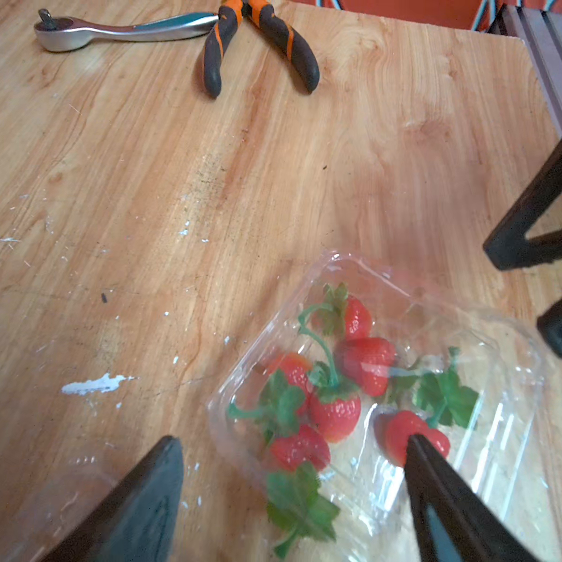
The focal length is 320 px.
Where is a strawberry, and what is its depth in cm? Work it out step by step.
Pixel: (303, 447)
Opposite edges: (279, 464), (325, 440)
Span in the image = √((325 − 279)² + (464 − 440)²) = 52 px
Physical span ≈ 2.4 cm
Depth = focal length × physical span / span in the image = 320 × 2.4 / 52 = 14.8 cm
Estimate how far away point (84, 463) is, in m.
0.140
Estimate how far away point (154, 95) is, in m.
0.252
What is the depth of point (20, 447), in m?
0.141
